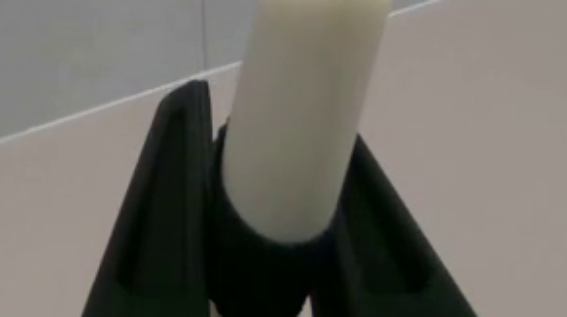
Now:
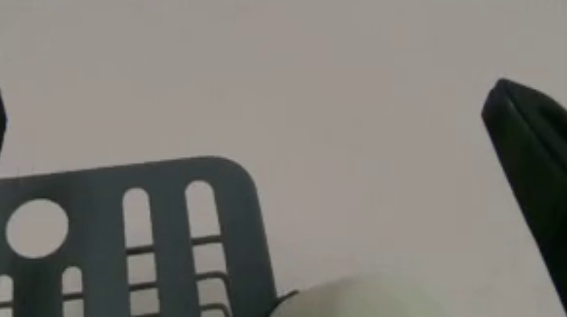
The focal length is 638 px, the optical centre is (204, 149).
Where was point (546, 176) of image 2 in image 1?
on the gripper
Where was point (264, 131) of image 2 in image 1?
hidden
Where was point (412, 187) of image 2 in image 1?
out of view
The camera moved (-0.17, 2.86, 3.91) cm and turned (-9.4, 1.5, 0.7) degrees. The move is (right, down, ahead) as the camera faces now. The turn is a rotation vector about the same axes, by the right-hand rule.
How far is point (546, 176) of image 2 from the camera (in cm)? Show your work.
Match in image 1: it moves with the camera, so can't triangulate
Depth by eye ≈ 10.9 cm
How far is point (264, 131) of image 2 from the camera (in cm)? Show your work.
Match in image 1: hidden, so can't triangulate
Depth by eye ≈ 47.3 cm
